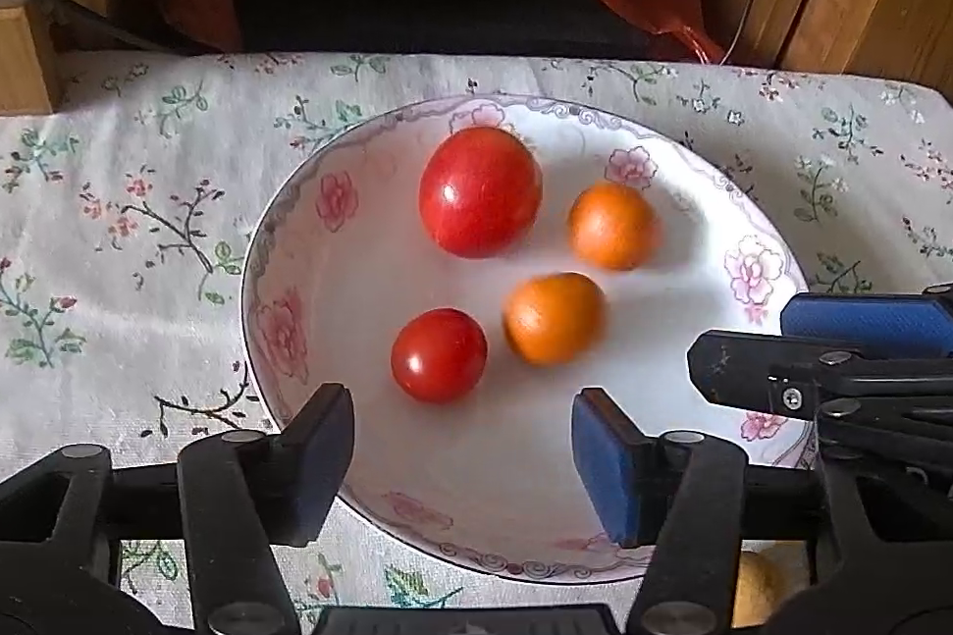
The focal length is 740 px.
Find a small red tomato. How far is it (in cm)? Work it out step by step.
Position in the image: (439, 353)
Edge pixels: (391, 355), (487, 355)
Size in the image = 487 - 391 = 96 px
Real size ≈ 2.8 cm
Distance from the camera = focal length · real size / size in the image = 740 · 2.8 / 96 = 21.6 cm
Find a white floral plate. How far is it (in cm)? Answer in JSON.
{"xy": [477, 482], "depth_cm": 20.4}
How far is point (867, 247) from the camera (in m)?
0.295
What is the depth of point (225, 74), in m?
0.322
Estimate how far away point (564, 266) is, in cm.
26.4
